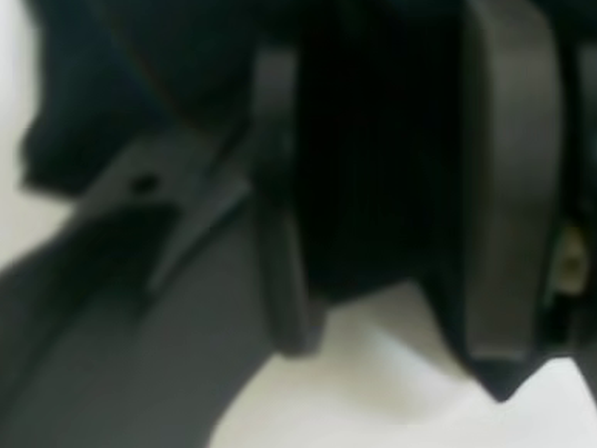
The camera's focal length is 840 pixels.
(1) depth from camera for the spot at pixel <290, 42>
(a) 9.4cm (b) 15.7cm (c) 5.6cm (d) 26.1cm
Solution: a
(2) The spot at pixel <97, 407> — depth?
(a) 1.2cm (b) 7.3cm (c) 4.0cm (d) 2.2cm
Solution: b
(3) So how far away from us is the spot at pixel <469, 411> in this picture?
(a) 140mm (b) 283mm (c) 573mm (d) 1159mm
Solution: a
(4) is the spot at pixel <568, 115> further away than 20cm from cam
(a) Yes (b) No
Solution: b
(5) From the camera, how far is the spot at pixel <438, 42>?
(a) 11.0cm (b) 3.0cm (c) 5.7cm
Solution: a
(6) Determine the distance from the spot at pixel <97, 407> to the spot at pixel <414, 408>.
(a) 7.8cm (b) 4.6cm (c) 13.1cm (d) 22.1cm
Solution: a
